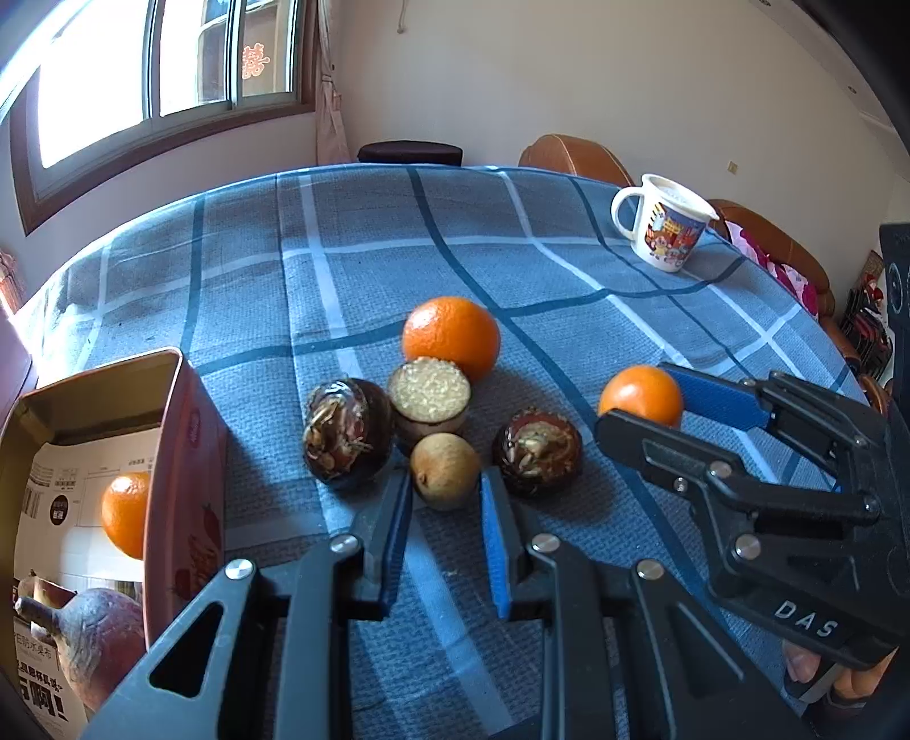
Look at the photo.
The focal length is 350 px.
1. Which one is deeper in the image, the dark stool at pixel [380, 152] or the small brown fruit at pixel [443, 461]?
The dark stool.
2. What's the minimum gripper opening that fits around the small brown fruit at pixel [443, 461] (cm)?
2.4 centimeters.
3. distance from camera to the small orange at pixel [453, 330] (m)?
0.150 meters.
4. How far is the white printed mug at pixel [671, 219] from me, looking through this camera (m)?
0.289 meters.
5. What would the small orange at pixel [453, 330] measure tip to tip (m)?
0.045 meters.
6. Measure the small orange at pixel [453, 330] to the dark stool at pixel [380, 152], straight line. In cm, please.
191.0 centimeters.
